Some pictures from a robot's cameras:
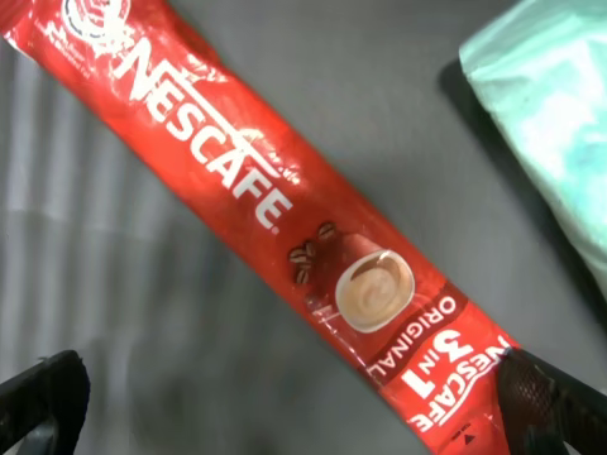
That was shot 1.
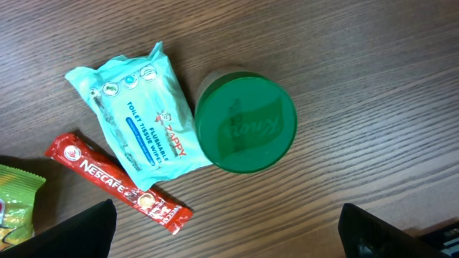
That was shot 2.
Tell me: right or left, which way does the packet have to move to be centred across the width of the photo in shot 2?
Right

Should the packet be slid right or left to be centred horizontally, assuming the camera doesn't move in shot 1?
Right

